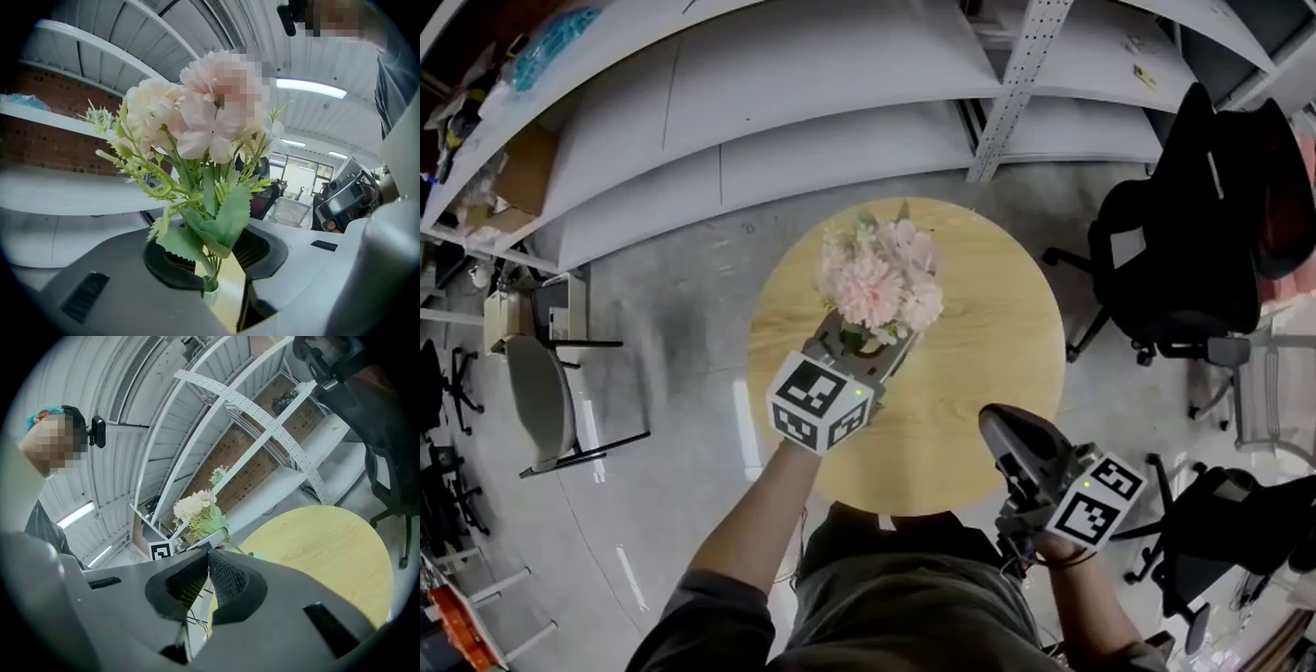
[request] Which of these is closer to the viewer: the surface at (258,213) or the surface at (272,177)?
[reply] the surface at (258,213)
[request] Ranking the surface at (145,215) and the surface at (303,169) by distance from the camera, which comes out farther?
[reply] the surface at (303,169)
[request] Hey, which is nearer the camera, the surface at (284,110) or the surface at (288,181)?
[reply] the surface at (284,110)
[request] Estimate the distance from the camera to the surface at (278,167). Give it in metres.
[reply] roughly 4.66 m
